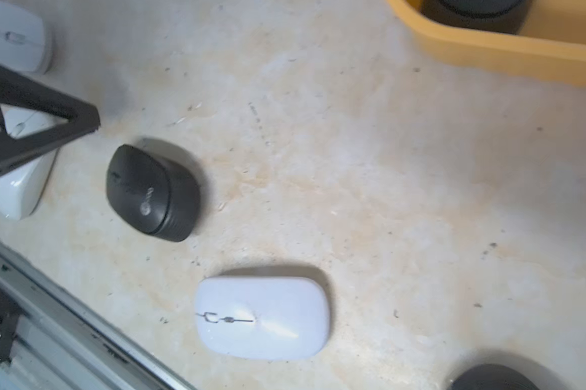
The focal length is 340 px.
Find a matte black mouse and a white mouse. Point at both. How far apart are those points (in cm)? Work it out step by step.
Matte black mouse: at (151, 187), depth ≈ 25.1 cm
White mouse: at (262, 317), depth ≈ 23.6 cm
Offset in the image plane ≈ 12.0 cm
Depth offset = 25.1 - 23.6 = 1.5 cm
Distance = √(offset in the image plane² + depth offset²) = √(12.0² + 1.5²) = 12.1 cm
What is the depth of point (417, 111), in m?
0.216
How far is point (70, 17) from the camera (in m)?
0.310
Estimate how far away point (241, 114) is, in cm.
25.8
